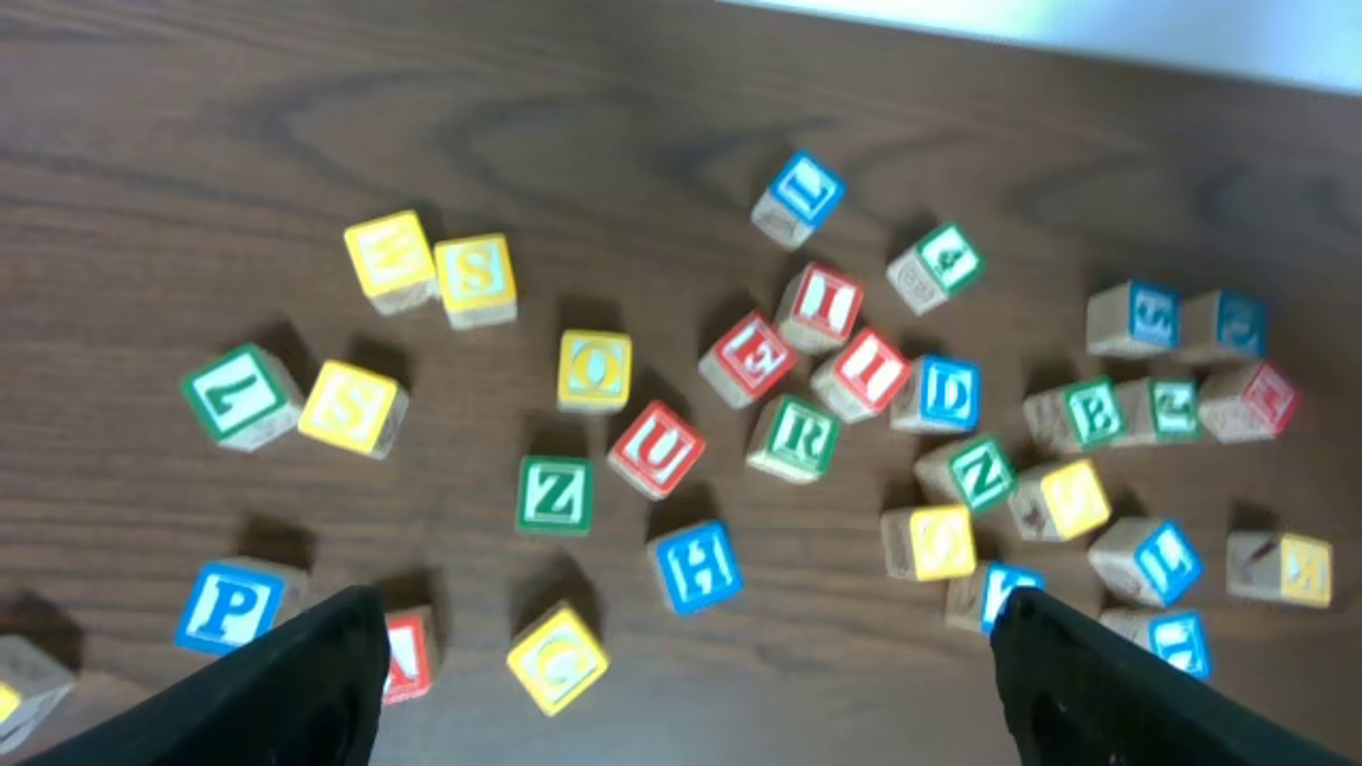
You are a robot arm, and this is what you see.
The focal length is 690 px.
The vector from the yellow block near (352, 396) to the blue block near (696, 562) has a length of 0.155m.
The yellow block near (352, 396) has a width of 0.030m.
The width of the blue block near (696, 562) is 0.030m.
